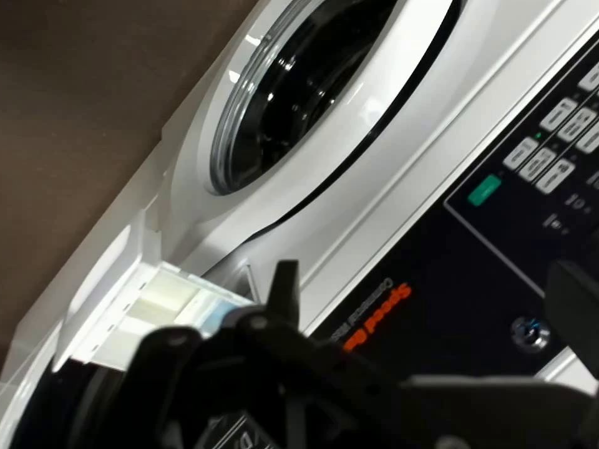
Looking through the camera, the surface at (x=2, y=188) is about 119.4 centimeters away.
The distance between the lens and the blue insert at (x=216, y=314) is 45.1 centimeters.
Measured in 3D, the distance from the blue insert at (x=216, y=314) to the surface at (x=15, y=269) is 111.1 centimeters.
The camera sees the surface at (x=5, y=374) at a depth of 132.2 centimeters.
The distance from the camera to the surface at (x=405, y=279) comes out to 32.7 centimeters.
